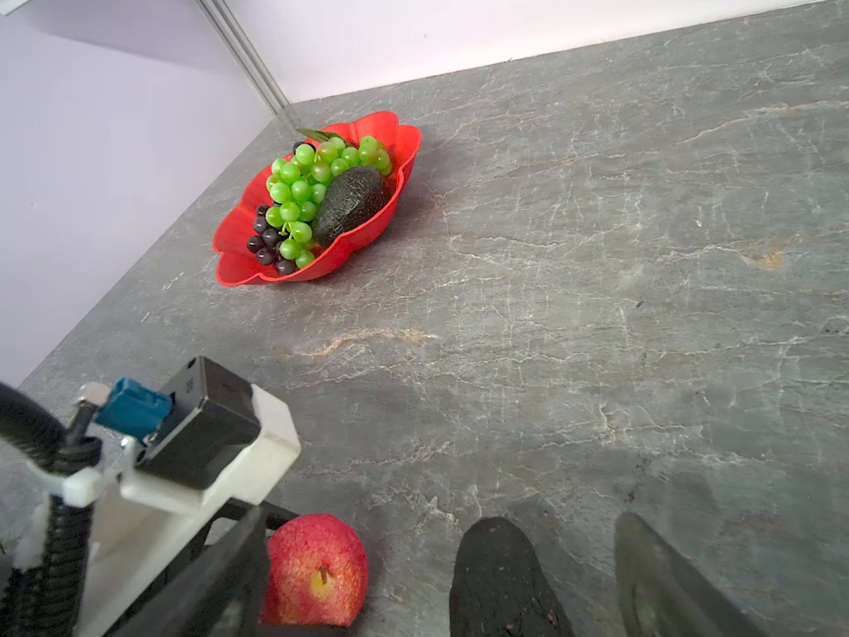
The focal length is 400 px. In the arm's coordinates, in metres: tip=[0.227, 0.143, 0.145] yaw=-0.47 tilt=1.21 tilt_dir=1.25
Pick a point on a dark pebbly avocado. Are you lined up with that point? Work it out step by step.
Dark pebbly avocado: at (504, 601)
Where the gripper would land if lowered straight down: (520, 592)
Gap right in the image ≈ -0.006 m
Gap up in the image ≈ -0.003 m
Image right, in the arm's axes = (cos(yaw), sin(yaw)) = (cos(-0.47), sin(-0.47)) = (0.892, -0.453)
Image up, in the arm's axes = (-sin(yaw), cos(yaw)) = (0.453, 0.892)
Move = gap right · image right + gap up · image up = -0.006 · (0.892, -0.453) + (-0.003) · (0.453, 0.892) = (-0.007, 0.000) m
Target = tip + move = (0.227, 0.143) + (-0.007, 0.000) = (0.220, 0.143) m
Length of the move = √((-0.007)² + 0.000²) = 0.007 m
Lined up (within 0.02 m)? 0.007 < 0.02, so yes
